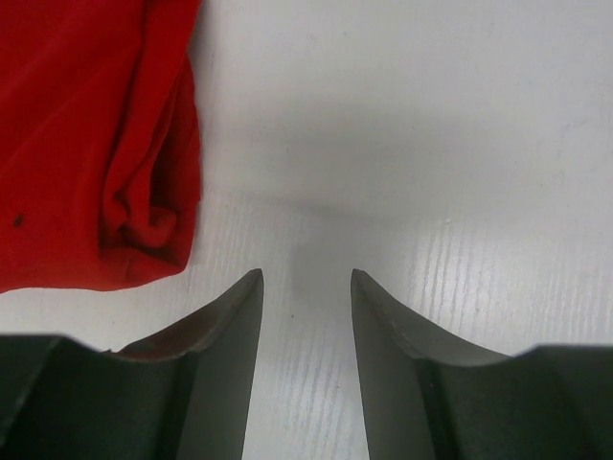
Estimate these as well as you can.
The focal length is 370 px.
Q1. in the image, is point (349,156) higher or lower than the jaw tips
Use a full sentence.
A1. Point (349,156) is higher in the image.

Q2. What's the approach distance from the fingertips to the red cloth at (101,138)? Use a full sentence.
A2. Only counting the approach direction, the red cloth is forward of the fingertip plane by 4.7 centimetres.

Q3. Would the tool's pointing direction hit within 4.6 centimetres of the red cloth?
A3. nope

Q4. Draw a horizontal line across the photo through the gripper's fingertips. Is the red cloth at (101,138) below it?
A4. Nope.

